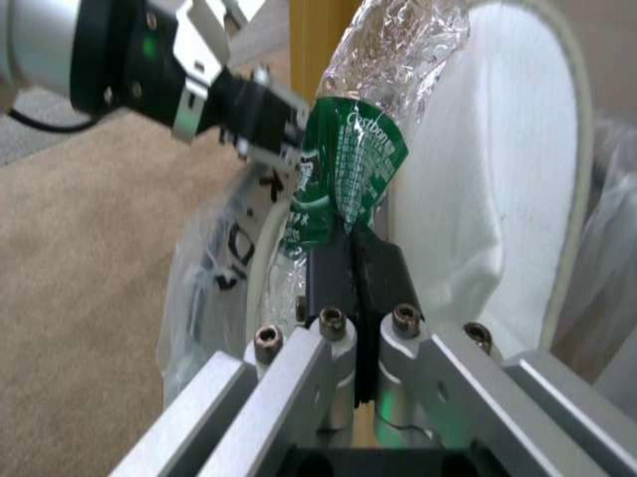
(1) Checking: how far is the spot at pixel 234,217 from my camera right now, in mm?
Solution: Roughly 183 mm from the viewpoint.
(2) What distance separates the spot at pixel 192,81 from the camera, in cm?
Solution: 15.7 cm, roughly.
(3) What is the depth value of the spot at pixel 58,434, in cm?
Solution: It's about 43.8 cm away.
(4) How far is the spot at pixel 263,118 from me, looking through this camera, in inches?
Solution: The camera is 6.8 in from the spot at pixel 263,118.
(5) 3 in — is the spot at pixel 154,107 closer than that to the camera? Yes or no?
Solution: no
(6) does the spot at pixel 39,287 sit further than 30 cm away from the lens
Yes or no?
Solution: yes
